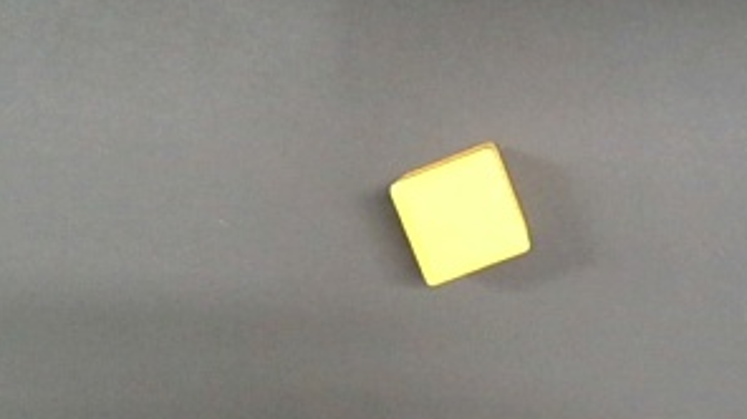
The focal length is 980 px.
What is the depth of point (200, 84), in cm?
48.9
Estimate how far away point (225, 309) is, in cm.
50.8
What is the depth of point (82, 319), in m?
0.51
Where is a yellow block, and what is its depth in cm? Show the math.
Location: (460, 215)
Opposite edges: (440, 160), (481, 268)
Span in the image = sqrt((481 - 440)^2 + (268 - 160)^2) = 116 px
True span ≈ 5.2 cm
Depth = focal length * true span / span in the image = 980 * 5.2 / 116 = 43.9 cm
